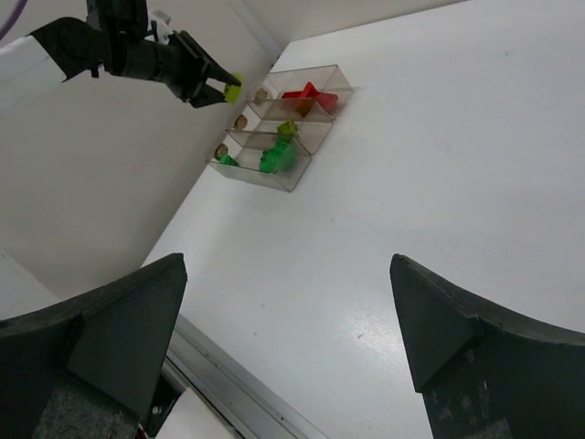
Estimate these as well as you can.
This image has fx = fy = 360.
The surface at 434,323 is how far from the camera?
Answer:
9.9 cm
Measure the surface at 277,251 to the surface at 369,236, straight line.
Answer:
15.7 cm
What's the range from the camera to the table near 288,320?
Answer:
48.3 cm
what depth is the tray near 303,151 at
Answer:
63.2 cm
